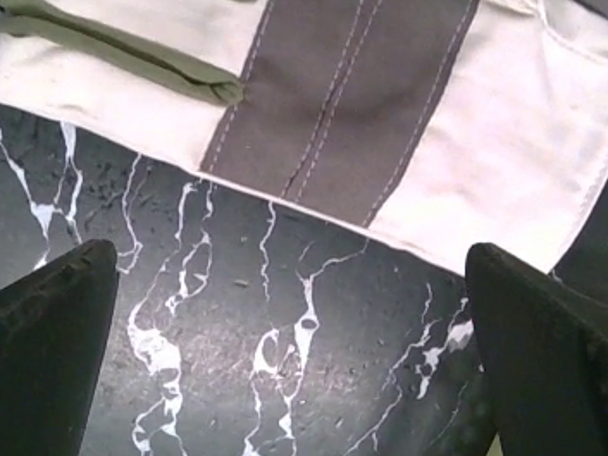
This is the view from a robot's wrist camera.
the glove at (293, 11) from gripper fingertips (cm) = 12
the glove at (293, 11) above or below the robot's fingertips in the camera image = above
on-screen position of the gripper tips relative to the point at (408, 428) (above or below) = above
